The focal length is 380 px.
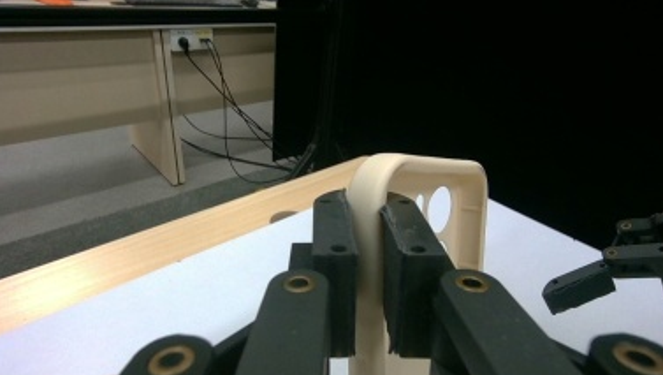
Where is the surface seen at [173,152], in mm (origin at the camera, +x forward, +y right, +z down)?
(1677, -695, -154)

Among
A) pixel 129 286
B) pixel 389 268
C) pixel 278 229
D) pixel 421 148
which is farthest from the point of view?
pixel 421 148

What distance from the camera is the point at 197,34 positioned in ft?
4.85

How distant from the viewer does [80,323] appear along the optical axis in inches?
12.21

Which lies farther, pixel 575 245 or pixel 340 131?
pixel 340 131

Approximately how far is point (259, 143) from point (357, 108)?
35.80 inches

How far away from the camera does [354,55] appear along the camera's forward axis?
138.6 centimetres

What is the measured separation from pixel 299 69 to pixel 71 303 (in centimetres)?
121.7

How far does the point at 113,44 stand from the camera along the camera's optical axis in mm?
1355

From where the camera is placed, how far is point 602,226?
37.59 inches

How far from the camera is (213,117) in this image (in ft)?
7.95

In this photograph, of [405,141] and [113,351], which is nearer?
[113,351]

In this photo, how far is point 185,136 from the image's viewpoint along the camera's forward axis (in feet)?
7.17

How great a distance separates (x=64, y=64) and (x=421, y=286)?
5.221ft

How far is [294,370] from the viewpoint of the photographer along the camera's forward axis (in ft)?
0.16

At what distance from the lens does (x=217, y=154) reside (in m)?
2.08

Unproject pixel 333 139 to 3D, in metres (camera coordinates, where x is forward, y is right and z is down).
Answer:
(1.526, 0.007, -0.188)

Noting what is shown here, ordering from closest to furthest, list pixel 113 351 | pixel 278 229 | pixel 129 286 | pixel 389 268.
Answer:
1. pixel 389 268
2. pixel 113 351
3. pixel 129 286
4. pixel 278 229

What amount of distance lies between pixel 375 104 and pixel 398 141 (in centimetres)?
15.9

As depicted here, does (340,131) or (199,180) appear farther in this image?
(199,180)

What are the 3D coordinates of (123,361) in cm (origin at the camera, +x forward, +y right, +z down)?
(28.5, -15.8, 13.3)

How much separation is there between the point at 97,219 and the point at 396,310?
172.2 cm

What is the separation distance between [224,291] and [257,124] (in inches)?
60.83
